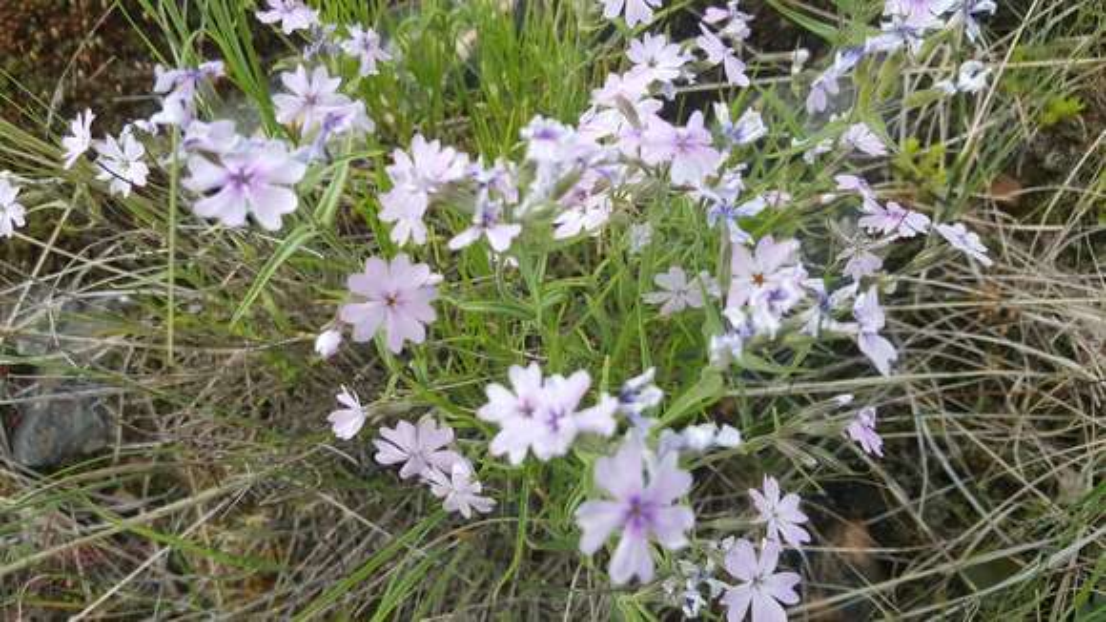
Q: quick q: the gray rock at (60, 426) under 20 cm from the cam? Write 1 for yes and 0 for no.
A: 0
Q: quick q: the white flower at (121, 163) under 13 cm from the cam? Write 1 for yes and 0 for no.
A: 0
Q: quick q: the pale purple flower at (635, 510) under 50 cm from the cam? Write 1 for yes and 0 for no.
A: 1
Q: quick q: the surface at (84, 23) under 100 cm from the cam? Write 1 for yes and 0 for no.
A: 1
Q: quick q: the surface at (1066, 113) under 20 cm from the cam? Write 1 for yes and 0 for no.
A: 0
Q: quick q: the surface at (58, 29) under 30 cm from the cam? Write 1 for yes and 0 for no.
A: 0
